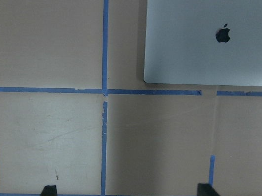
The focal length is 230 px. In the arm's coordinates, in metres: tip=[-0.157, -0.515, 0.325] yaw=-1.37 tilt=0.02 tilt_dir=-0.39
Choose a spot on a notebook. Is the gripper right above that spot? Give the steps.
Notebook: pixel (205, 37)
Spot straight below the gripper: (112, 119)
Offset right in the image: about 0.190 m
Offset up in the image: about 0.166 m
Image right, in the arm's axes = (cos(yaw), sin(yaw)) = (cos(-1.37), sin(-1.37)) = (0.199, -0.980)
Image up, in the arm's axes = (-sin(yaw), cos(yaw)) = (0.980, 0.199)
Move = offset right * image right + offset up * image up = 0.190 * (0.199, -0.980) + 0.166 * (0.980, 0.199) = (0.200, -0.153) m
Goal = tip + move = (-0.157, -0.515) + (0.200, -0.153) = (0.043, -0.668) m
Length of the move = sqrt(0.200^2 + (-0.153)^2) = 0.252 m
Lined up (within 0.02 m)? 0.252 >= 0.02, so no
